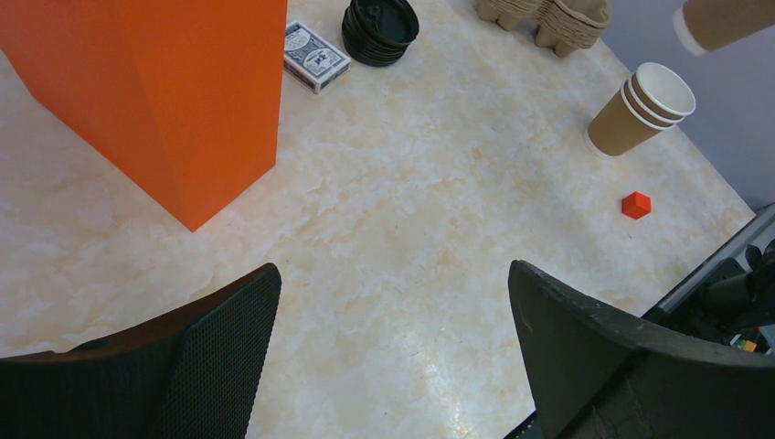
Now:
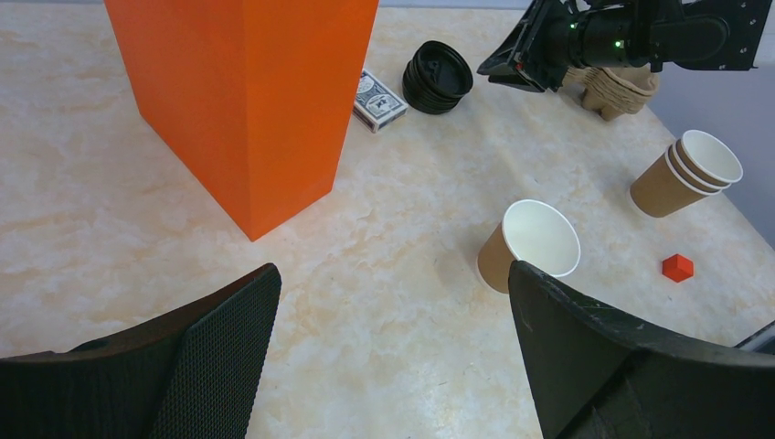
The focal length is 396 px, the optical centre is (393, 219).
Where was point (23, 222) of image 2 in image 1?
out of view
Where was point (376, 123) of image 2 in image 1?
[317, 82]
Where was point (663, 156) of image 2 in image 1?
[620, 92]
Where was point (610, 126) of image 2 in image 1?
[565, 64]
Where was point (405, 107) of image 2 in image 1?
[347, 61]
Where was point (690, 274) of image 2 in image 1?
[648, 210]
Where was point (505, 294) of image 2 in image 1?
[470, 254]
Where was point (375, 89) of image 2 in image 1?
[312, 43]
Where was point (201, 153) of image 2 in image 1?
[112, 140]
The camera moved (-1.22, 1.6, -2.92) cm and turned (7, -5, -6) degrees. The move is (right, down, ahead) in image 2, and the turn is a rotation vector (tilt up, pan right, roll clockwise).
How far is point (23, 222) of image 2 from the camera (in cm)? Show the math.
Match in image 1: out of view, so can't triangulate
Depth ~ 35.8 cm
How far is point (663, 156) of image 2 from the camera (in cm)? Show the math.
Match in image 1: (620, 92)
Lens distortion: small
Without the rotation = (620, 92) rotated by (-7, 5, 6) degrees = (671, 165)
Parallax in y = 165 - 156 = 9 px, too small to triangulate
Depth ~ 53.8 cm
